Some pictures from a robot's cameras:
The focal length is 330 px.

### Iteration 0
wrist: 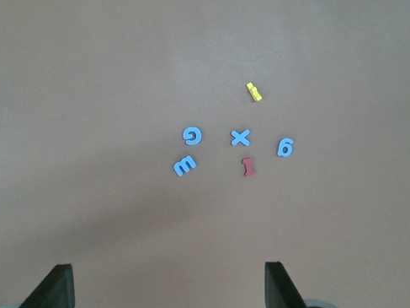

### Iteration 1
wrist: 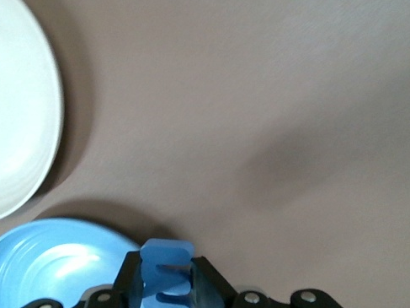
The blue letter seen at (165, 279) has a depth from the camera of 6 in.
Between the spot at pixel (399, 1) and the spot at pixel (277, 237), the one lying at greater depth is the spot at pixel (277, 237).
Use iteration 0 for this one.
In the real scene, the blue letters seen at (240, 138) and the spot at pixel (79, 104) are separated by 11 in, point to point.
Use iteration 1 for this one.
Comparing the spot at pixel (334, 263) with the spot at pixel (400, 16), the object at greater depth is the spot at pixel (334, 263).
